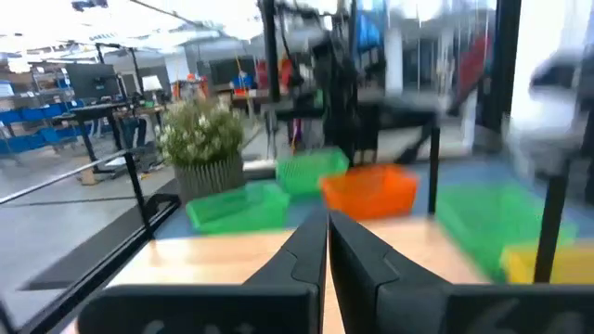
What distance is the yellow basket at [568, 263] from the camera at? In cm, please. About 30.3cm.
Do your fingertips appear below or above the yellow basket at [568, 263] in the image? The fingertips appear above the yellow basket at [568, 263] in the image.
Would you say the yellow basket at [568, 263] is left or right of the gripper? Right.
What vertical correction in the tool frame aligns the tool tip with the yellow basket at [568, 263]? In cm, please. Roughly 13.7cm down.
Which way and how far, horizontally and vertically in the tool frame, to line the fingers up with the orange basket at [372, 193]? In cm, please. Move the gripper 10.9cm right and 15.0cm down.
